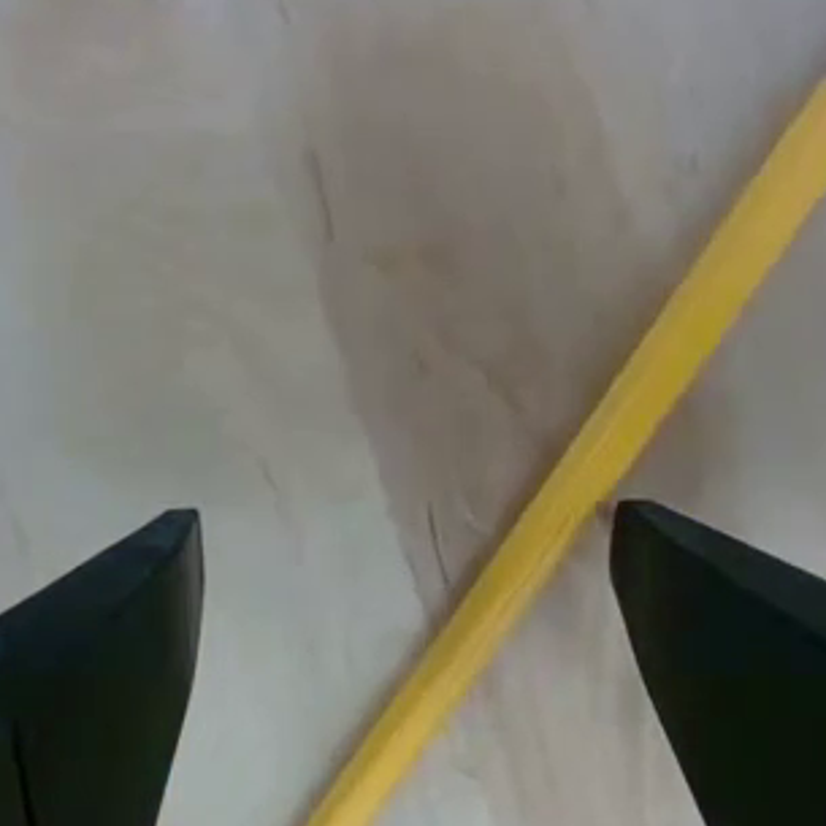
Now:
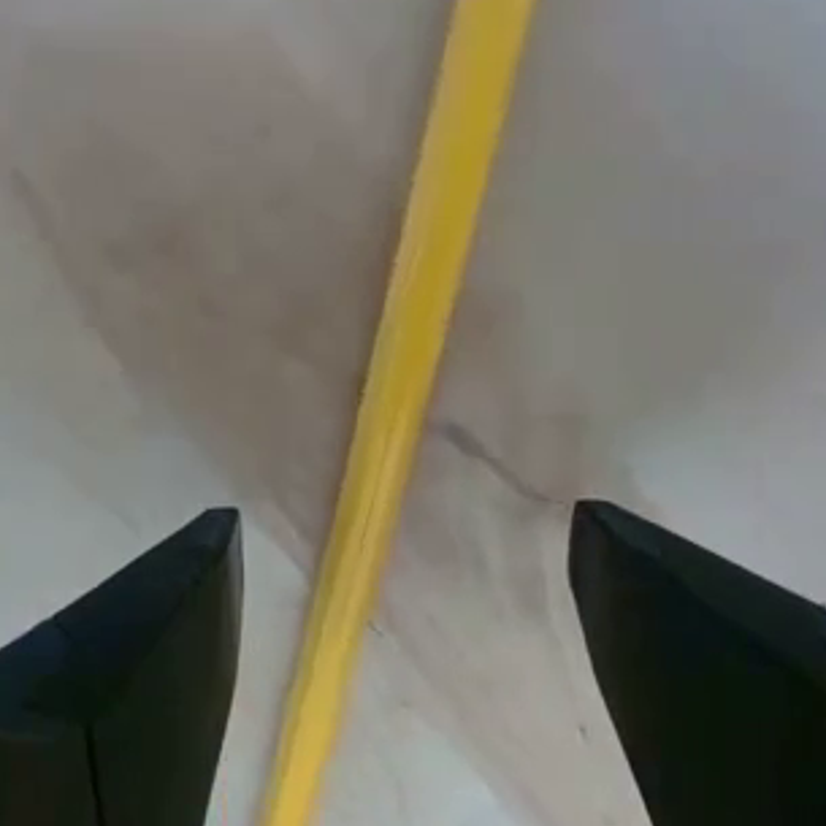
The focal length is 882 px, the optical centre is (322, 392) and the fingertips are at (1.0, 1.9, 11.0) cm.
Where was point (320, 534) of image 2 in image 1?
[460, 581]
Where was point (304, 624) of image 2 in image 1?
[409, 670]
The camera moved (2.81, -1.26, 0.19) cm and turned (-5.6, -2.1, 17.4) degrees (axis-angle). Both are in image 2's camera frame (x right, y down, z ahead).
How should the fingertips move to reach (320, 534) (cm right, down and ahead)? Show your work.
Match in image 1: (460, 581)
Lens distortion: small
With the camera's turn undone = (460, 581) rotated by (5.6, 2.1, -17.4) degrees = (528, 441)
Parallax in x = 528 - 320 = 208 px
Pixels from centre = 528 - 322 = 206 px
Depth = (focal length · move right - pixels from centre · move ahead) / parallax = (882 · 2.81 - 206 · 0.19) / 208 = (2478.42 - 39.14) / 208 = 2439.28 / 208 = 11.7 cm
Right of the camera = (x - centre x) · depth / focal length = (320 - 322) · 11.7 / 882 = 0.0 cm
Down from the camera = (y - centre y) · depth / focal length = (534 - 392) · 11.7 / 882 = 1.9 cm
From the fingertips = (right, down, depth) - fingertips = (0.0, 1.9, 11.7) - (1.0, 1.9, 11.0) = (-1.0, 0.0, 0.7) cm
Is that point where the fingertips would close? maybe
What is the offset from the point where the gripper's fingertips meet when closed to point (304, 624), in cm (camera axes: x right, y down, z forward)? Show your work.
Match in image 1: (409, 670)
Lens distortion: small
With the camera's turn undone = (409, 670) rotated by (5.6, 2.1, -17.4) degrees = (504, 538)
Parallax in x = 504 - 304 = 200 px
Pixels from centre = 504 - 322 = 182 px
Depth = (focal length · move right - pixels from centre · move ahead) / parallax = (882 · 2.81 - 182 · 0.19) / 200 = (2478.42 - 34.58) / 200 = 2443.84 / 200 = 12.2 cm
Right of the camera = (x - centre x) · depth / focal length = (304 - 322) · 12.2 / 882 = -0.2 cm
Down from the camera = (y - centre y) · depth / focal length = (624 - 392) · 12.2 / 882 = 3.2 cm
From the fingertips = (right, down, depth) - fingertips = (-0.2, 3.2, 12.2) - (1.0, 1.9, 11.0) = (-1.2, 1.3, 1.2) cm
Is that point where the fingertips would close? maybe
